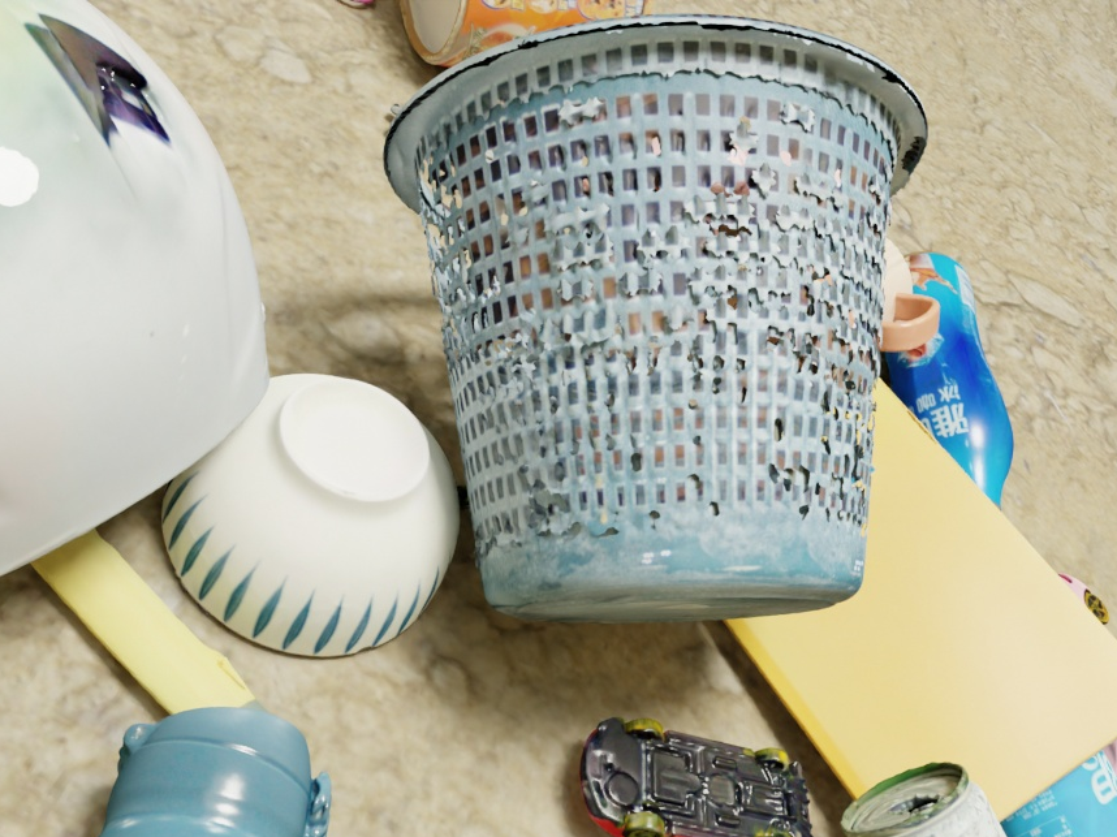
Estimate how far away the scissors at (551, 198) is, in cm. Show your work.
Edges: (393, 180), (751, 126)
True span parallel to the image plane ≈ 21.1 cm
Span in the image = √((751 − 393)² + (180 − 126)²) = 362 px
Focal length ≈ 1190 px
Distance = focal length × true span ÷ span in the image = 1190 × 21.1 ÷ 362 = 69.4 cm
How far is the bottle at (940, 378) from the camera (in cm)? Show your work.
Edges: (925, 252), (995, 504)
True span parallel to the image plane ≈ 15.7 cm
Span in the image = √((995 − 925)² + (504 − 252)²) = 262 px
Distance = focal length × true span ÷ span in the image = 1190 × 15.7 ÷ 262 = 71.3 cm
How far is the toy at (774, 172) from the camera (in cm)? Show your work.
Edges: (647, 171), (890, 174)
True span parallel to the image plane ≈ 15.4 cm
Span in the image = √((890 − 647)² + (174 − 171)²) = 243 px
Distance = focal length × true span ÷ span in the image = 1190 × 15.4 ÷ 243 = 75.4 cm
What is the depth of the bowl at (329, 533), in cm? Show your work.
Edges: (161, 514), (459, 514)
True span parallel to the image plane ≈ 11.7 cm
Span in the image = 459 − 161 = 298 px
Distance = focal length × true span ÷ span in the image = 1190 × 11.7 ÷ 298 = 46.7 cm
